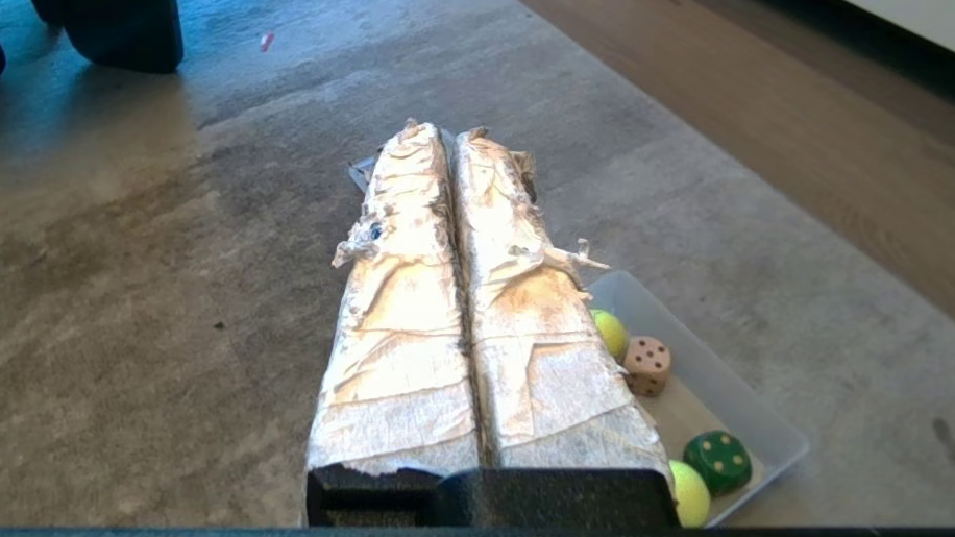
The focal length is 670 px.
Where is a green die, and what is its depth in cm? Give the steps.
Position in the image: (717, 461)
Edge pixels: (701, 476), (742, 442)
Size in the image = sqrt((742 - 701)**2 + (476 - 442)**2) = 53 px
Real size ~ 5.5 cm
Distance from the camera = focal length * real size / size in the image = 670 * 5.5 / 53 = 69.5 cm
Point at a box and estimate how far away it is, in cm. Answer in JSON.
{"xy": [770, 428], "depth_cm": 68.5}
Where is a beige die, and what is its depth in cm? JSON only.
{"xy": [645, 365], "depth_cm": 74.3}
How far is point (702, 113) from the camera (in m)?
1.14
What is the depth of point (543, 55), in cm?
127.6
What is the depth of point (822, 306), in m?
0.85
